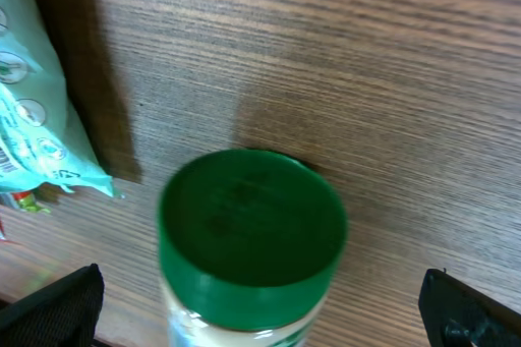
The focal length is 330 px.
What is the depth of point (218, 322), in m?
0.098
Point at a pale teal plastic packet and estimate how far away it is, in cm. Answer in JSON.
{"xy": [10, 122], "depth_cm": 13.9}
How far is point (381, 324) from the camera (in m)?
0.183
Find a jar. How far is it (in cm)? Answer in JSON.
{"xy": [251, 215], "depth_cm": 10.7}
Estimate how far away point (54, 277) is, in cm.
29.0
